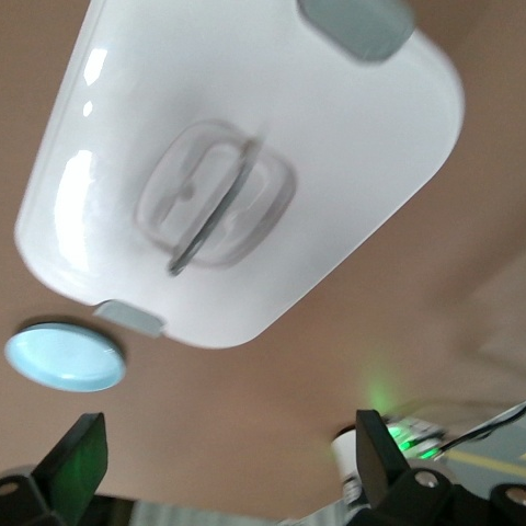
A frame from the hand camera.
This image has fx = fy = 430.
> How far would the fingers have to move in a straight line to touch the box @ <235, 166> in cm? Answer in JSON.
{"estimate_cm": 18.5}
